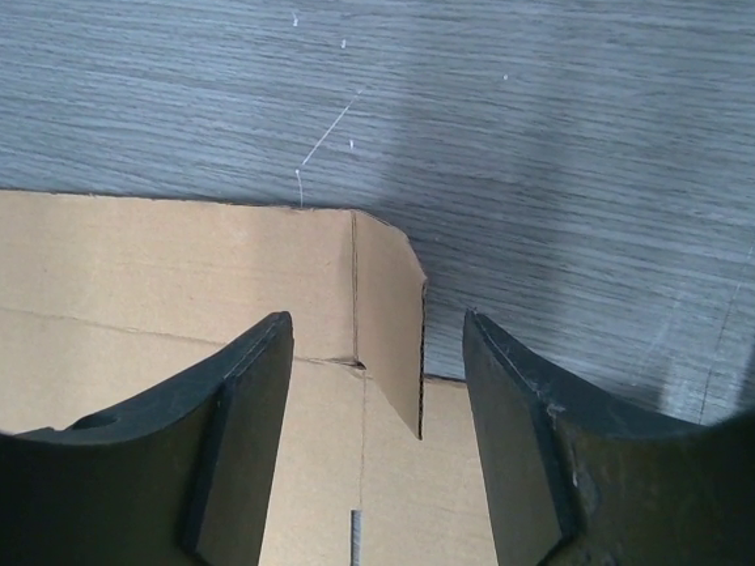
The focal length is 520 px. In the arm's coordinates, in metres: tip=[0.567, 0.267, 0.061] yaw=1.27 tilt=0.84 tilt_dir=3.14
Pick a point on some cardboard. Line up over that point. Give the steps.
Cardboard: at (101, 297)
Where the gripper would land: (393, 307)
Error right in the image ≈ -0.145 m
Error up in the image ≈ -0.006 m
Image right, in the arm's axes = (cos(yaw), sin(yaw)) = (cos(1.27), sin(1.27)) = (0.296, 0.955)
Image up, in the arm's axes = (-sin(yaw), cos(yaw)) = (-0.955, 0.296)
Move = error right · image right + error up · image up = -0.145 · (0.296, 0.955) + (-0.006) · (-0.955, 0.296) = (-0.037, -0.140) m
Goal = tip + move = (0.567, 0.267) + (-0.037, -0.140) = (0.530, 0.127) m
Length of the move = √((-0.037)² + (-0.140)²) = 0.145 m
Lined up before moving (within 0.02 m)? 0.145 ≥ 0.02, so no
